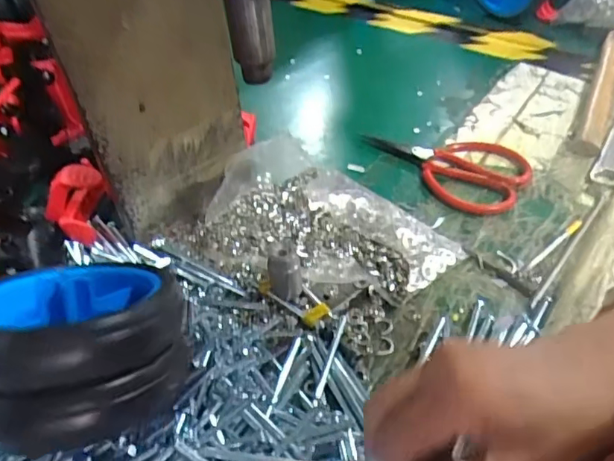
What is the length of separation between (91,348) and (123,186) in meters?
0.228

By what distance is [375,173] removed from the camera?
1.989ft

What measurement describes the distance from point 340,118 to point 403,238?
22.1cm

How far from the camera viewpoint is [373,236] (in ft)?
1.687

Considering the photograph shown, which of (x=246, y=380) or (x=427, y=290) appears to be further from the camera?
(x=427, y=290)

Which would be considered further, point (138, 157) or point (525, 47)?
point (525, 47)

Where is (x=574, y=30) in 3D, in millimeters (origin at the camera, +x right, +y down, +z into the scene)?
(373, -279, 773)

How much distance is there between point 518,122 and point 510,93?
0.063 metres

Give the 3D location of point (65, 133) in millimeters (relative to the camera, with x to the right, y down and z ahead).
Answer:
(-266, -107, 611)

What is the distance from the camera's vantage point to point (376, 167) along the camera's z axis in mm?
616

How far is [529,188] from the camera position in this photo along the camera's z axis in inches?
22.20

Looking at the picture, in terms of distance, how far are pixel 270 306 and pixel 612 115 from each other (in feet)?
1.530

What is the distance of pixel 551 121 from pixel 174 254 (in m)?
0.453

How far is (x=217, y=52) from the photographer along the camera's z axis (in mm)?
451

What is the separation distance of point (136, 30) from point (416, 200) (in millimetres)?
310

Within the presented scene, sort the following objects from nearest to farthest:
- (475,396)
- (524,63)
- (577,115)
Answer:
(475,396) < (577,115) < (524,63)

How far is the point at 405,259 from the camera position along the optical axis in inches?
19.45

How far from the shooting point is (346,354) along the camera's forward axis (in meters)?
0.445

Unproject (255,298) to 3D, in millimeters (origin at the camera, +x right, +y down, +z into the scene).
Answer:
(-44, 58, 474)

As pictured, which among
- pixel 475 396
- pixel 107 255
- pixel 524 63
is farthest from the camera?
pixel 524 63

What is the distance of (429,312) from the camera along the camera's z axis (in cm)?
47.3

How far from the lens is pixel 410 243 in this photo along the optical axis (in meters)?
0.509

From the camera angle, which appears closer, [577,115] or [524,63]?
[577,115]
